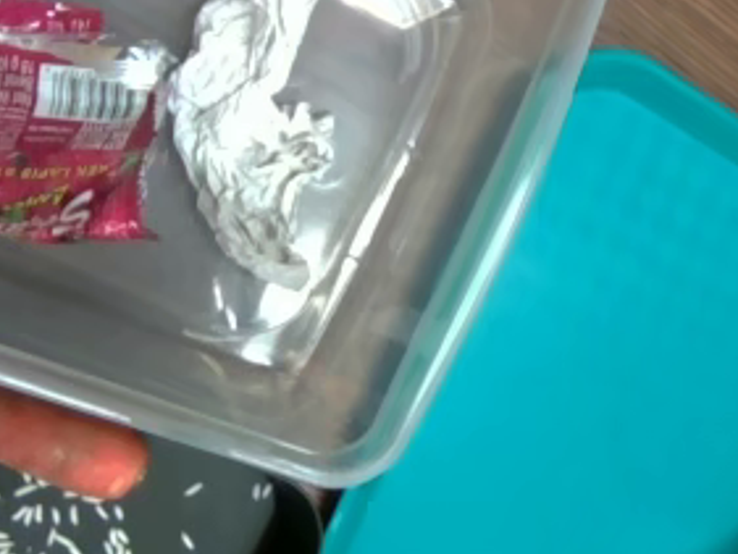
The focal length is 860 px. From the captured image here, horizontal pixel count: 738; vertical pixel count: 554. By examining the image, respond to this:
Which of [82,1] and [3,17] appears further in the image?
[82,1]

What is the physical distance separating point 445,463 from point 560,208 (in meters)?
0.12

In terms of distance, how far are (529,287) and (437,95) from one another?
87mm

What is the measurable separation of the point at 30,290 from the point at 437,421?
0.15m

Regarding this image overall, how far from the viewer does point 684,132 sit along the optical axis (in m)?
0.36

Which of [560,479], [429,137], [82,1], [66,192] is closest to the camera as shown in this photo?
[66,192]

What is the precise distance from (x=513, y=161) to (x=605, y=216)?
133 mm

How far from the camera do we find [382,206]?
339mm

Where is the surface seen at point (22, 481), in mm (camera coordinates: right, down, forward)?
(-115, 70, 315)

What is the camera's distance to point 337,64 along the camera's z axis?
0.33 m

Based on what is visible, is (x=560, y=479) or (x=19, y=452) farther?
(x=560, y=479)

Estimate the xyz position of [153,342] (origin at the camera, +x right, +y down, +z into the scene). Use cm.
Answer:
(-7.4, 2.4, 32.3)

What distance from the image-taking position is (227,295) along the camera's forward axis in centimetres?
32.6

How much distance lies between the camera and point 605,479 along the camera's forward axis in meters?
0.37

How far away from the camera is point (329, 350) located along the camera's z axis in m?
0.34

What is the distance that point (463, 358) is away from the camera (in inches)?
13.83

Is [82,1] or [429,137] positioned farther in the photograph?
[429,137]

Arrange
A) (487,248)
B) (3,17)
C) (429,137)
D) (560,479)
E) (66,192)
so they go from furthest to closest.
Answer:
(560,479), (429,137), (3,17), (66,192), (487,248)

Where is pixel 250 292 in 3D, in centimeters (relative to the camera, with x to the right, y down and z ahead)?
(-4.1, 0.6, 32.7)

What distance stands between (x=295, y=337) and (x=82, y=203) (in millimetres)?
100

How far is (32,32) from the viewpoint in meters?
0.29

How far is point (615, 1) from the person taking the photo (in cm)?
35.7

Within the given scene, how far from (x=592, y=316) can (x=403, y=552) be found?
0.13m
